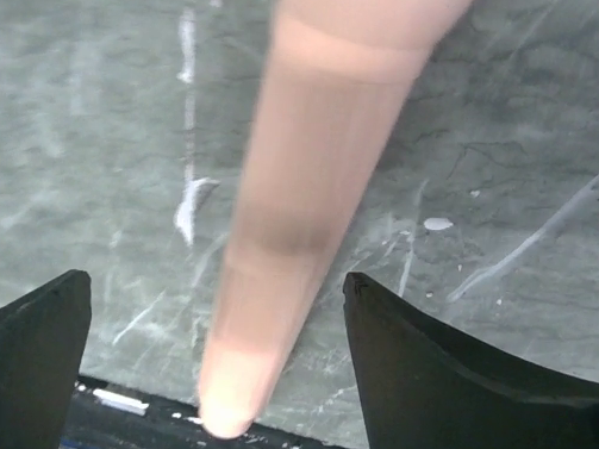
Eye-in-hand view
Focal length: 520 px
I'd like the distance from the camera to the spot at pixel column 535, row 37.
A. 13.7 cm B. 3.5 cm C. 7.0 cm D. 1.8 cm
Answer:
A. 13.7 cm
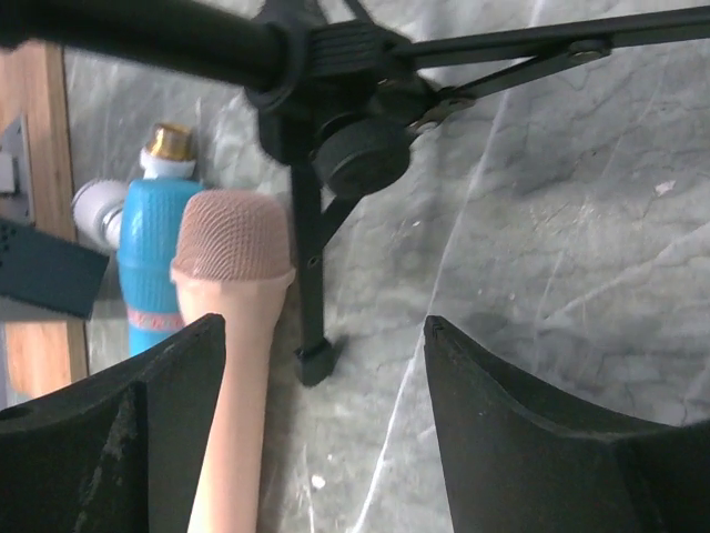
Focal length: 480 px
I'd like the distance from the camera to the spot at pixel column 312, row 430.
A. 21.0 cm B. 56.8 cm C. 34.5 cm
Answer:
A. 21.0 cm
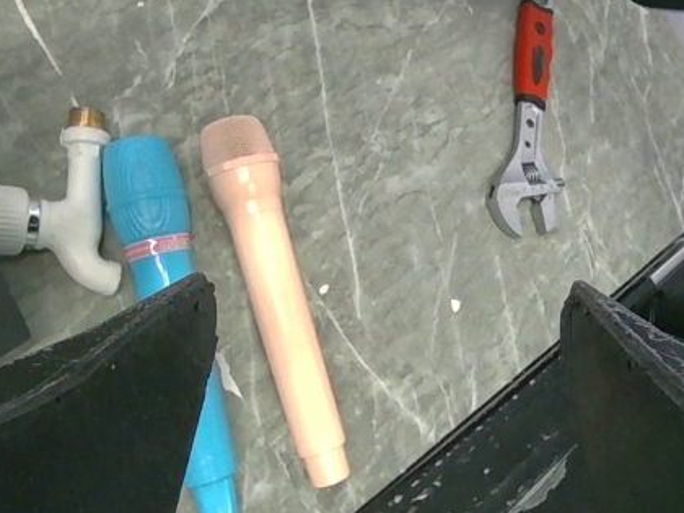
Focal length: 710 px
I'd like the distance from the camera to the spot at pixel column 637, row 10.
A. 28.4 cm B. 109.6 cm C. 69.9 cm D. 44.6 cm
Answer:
C. 69.9 cm
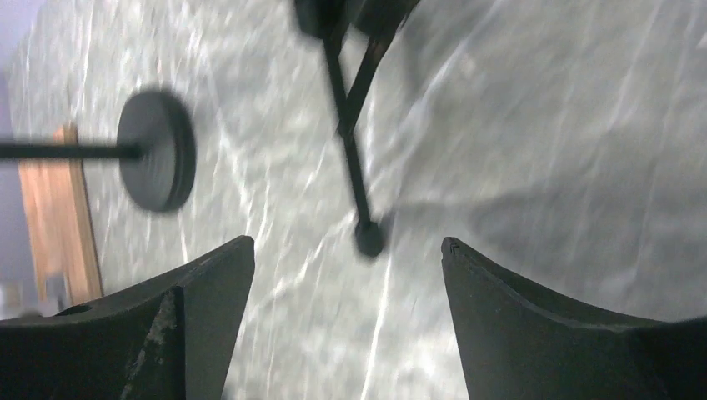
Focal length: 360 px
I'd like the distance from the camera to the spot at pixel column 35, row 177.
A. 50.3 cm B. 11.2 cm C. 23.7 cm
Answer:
A. 50.3 cm
